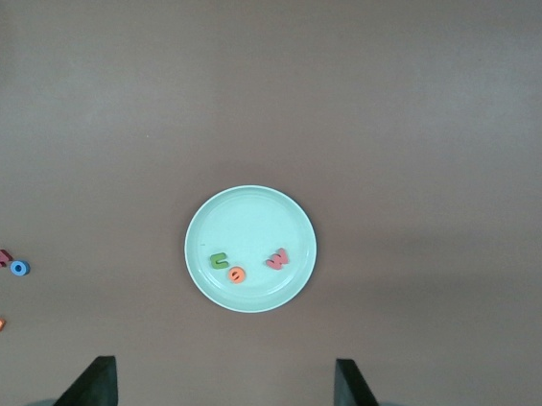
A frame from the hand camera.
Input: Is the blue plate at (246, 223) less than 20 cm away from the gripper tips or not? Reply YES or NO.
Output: NO
